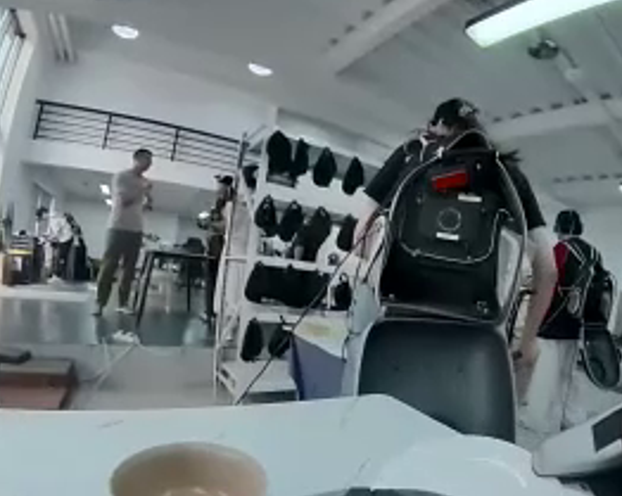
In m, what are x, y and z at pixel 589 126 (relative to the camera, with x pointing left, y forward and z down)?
(-2.637, 2.861, -1.303)

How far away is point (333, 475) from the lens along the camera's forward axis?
325 mm

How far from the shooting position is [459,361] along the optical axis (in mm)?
695

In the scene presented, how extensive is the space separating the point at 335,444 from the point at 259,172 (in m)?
2.09

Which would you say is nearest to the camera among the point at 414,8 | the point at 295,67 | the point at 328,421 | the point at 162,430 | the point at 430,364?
the point at 162,430

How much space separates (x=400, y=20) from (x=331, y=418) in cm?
268.6

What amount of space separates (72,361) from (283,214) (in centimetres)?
183.3

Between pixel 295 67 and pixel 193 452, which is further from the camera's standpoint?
pixel 295 67

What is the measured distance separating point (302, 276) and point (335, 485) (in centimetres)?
209.6

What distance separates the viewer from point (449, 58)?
2.84m

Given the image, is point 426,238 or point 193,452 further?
point 426,238

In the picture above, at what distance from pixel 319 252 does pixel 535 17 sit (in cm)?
200.8

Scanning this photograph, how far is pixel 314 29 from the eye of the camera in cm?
284.4

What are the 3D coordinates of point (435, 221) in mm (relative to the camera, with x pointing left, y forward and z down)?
(-287, 804, -66)

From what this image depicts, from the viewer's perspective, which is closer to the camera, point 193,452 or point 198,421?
point 193,452

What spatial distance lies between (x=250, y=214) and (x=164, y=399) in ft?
4.37

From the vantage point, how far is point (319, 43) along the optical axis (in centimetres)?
303.2

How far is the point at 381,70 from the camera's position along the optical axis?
10.571ft

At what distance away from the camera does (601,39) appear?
200.5 cm

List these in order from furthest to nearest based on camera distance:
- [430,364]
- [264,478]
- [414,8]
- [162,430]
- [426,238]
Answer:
[414,8], [426,238], [430,364], [162,430], [264,478]

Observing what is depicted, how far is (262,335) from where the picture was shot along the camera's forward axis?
2.23 m

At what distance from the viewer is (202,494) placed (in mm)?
256

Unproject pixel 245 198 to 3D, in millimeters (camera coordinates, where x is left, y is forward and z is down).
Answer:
(445, 2491, -344)
